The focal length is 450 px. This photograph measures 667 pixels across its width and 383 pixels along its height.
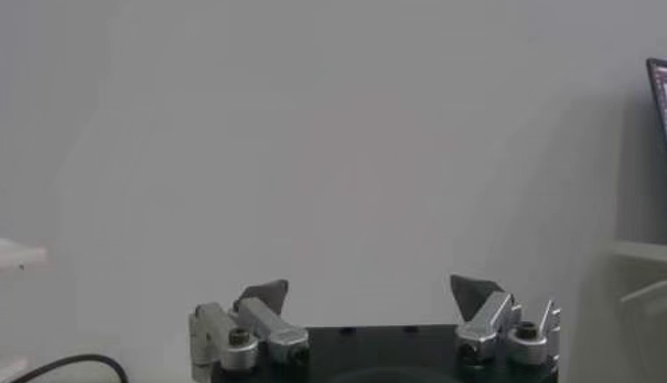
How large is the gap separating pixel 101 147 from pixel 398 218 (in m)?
0.362

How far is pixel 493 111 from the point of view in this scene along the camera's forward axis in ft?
1.938

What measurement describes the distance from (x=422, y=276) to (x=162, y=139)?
1.177ft

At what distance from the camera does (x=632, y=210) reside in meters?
0.607

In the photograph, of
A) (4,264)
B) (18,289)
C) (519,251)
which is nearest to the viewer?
(4,264)

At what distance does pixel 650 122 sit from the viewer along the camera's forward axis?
2.044ft

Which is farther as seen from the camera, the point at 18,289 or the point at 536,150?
the point at 536,150

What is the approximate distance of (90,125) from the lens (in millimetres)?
525

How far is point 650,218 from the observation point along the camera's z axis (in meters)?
0.610

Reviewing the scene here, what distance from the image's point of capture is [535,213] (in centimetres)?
58.8

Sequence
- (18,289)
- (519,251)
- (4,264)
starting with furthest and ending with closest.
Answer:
(519,251), (18,289), (4,264)

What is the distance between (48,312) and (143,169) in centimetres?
18.7

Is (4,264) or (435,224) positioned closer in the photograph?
(4,264)

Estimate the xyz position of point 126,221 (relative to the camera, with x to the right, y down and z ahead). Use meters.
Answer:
(-0.237, 0.035, 0.525)

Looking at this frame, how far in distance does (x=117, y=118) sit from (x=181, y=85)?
0.082 meters

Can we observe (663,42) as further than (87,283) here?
Yes

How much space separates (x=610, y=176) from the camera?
607mm

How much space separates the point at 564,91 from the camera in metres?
0.607

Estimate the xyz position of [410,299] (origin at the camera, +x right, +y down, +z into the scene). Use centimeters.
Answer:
(9.9, 13.7, 56.1)

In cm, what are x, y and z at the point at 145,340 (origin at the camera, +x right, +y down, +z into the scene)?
(-21.5, 17.1, 52.2)

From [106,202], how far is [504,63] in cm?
53.5

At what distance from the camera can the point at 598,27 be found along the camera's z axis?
0.622 m

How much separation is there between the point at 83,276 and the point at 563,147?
2.061 feet
